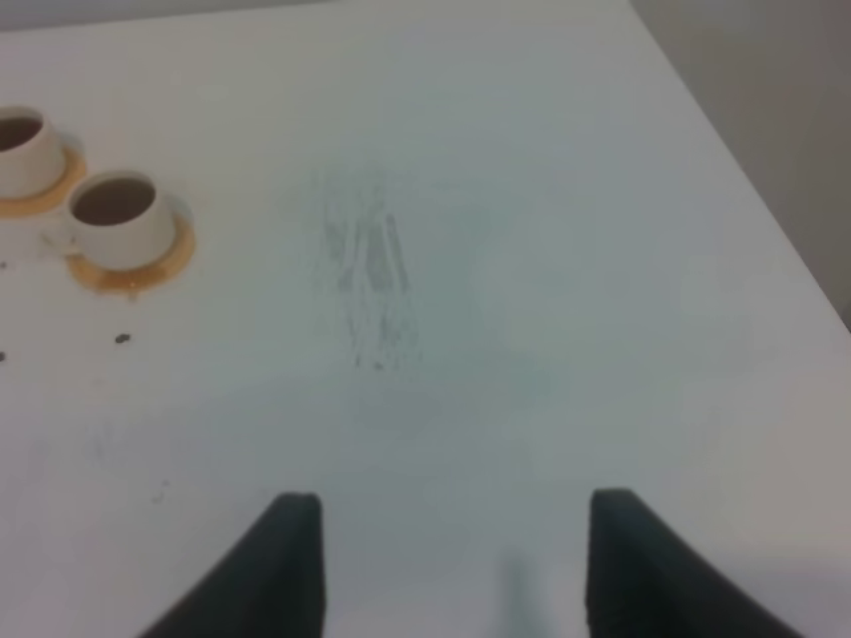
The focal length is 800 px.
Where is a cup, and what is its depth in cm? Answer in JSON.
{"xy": [31, 145], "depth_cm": 49.1}
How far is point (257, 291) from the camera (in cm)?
47.8
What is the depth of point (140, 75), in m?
0.62
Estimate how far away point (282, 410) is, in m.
0.42
